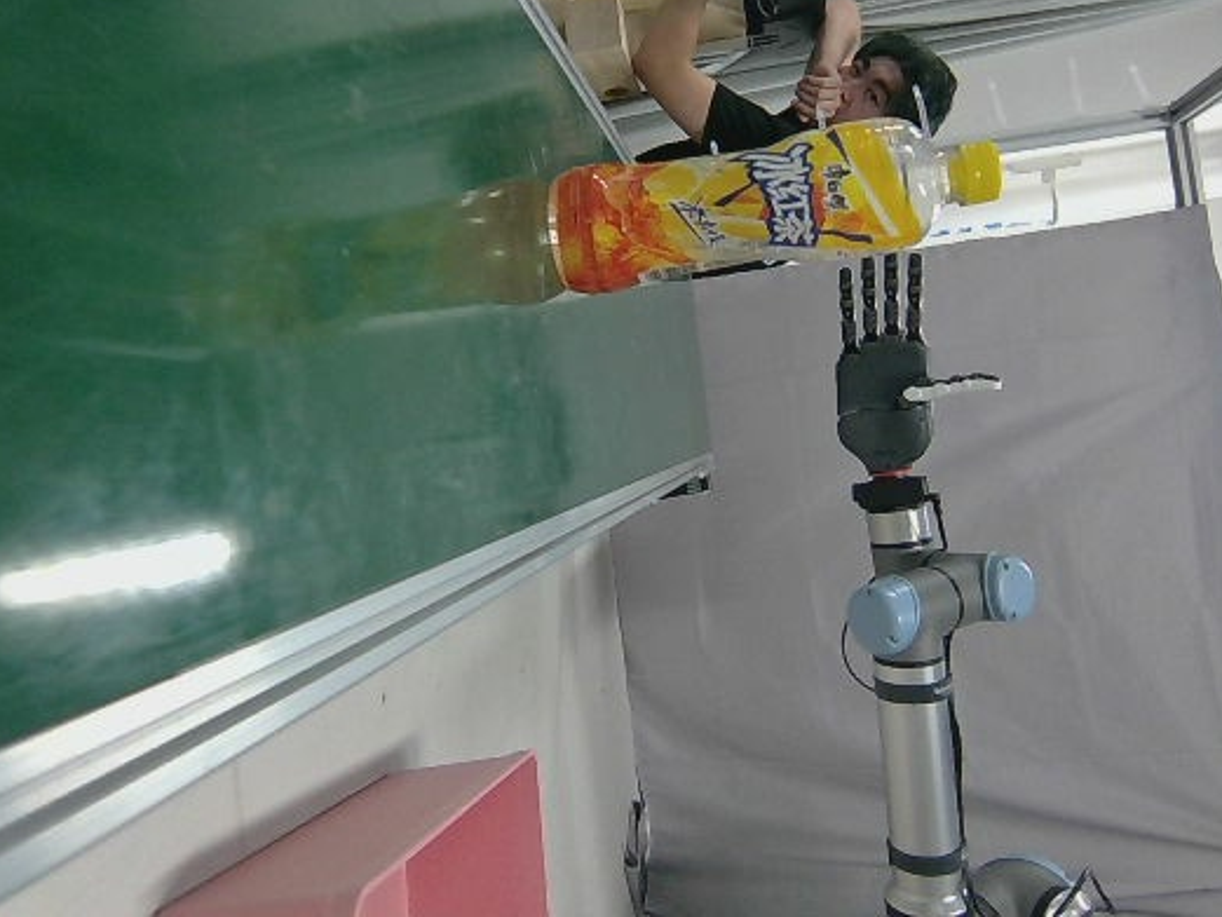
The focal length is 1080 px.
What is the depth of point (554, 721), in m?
1.228
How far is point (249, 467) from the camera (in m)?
0.216
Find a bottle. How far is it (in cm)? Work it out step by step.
Pixel: (775, 219)
Edge pixels: (768, 148), (784, 259)
Size in the image = sqrt((784 - 768)**2 + (259 - 148)**2) = 112 px
True size ~ 5.6 cm
Distance from the camera = focal length * true size / size in the image = 1080 * 5.6 / 112 = 54.0 cm
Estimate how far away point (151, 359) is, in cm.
18.5
